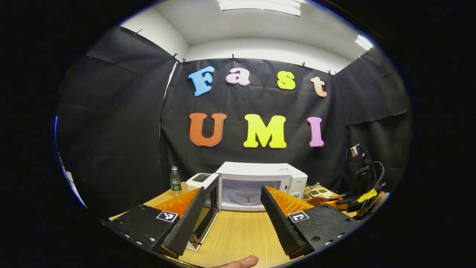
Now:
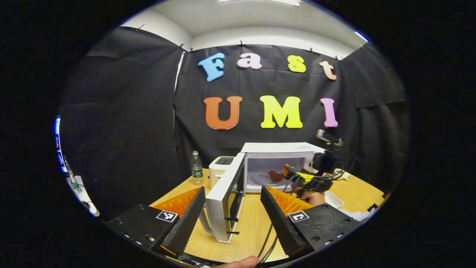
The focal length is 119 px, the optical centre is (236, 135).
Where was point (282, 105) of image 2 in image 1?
[266, 125]
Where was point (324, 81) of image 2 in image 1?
[313, 98]
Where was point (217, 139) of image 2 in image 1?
[200, 155]
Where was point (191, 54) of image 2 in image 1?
[183, 66]
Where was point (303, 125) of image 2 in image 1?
[287, 145]
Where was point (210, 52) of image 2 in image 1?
[201, 65]
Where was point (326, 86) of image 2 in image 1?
[314, 104]
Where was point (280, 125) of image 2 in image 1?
[263, 144]
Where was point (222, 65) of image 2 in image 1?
[211, 80]
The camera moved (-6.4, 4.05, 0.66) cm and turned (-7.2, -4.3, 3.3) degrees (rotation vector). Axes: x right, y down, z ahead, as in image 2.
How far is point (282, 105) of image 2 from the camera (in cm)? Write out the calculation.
Match in image 1: (266, 125)
Lens distortion: too large to triangulate
Estimated depth ≈ 85.0 cm
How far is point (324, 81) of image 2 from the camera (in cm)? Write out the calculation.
Match in image 1: (313, 98)
Lens distortion: too large to triangulate
Estimated depth ≈ 75.4 cm
